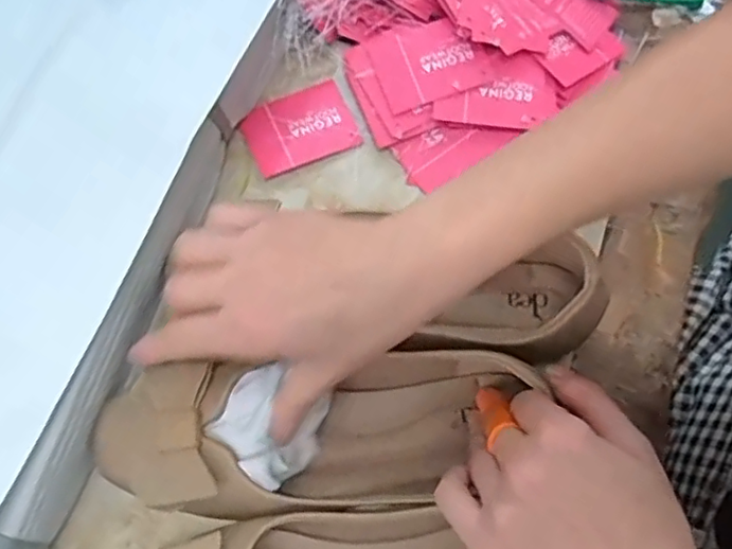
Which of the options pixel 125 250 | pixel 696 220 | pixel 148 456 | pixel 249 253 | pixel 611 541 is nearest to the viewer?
pixel 611 541

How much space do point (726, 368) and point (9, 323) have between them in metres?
0.437

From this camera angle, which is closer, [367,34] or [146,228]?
[146,228]

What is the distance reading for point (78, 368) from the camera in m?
0.367

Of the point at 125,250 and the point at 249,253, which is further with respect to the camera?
the point at 125,250

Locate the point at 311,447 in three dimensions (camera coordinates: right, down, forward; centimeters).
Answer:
(-2.9, 9.4, 35.4)

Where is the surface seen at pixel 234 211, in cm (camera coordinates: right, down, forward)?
(-6.6, -3.2, 32.9)

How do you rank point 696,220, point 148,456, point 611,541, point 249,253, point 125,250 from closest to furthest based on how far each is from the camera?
1. point 611,541
2. point 249,253
3. point 148,456
4. point 125,250
5. point 696,220

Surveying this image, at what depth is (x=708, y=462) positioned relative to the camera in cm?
38.4

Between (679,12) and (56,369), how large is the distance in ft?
1.592

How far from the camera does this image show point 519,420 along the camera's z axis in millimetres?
313

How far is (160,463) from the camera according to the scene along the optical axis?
1.115ft

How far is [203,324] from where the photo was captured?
315 millimetres

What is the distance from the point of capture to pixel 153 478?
1.116 ft

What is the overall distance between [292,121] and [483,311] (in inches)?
7.15

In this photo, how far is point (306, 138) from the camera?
440 mm

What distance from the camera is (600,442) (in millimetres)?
283

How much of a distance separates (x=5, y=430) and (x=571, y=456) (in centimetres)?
28.4

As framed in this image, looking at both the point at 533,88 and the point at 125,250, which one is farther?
the point at 533,88

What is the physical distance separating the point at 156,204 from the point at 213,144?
0.053 m

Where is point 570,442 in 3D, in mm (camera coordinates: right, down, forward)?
(87, 72, 278)

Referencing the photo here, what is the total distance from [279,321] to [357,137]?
0.611 feet

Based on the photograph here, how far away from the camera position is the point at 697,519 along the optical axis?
1.235 feet
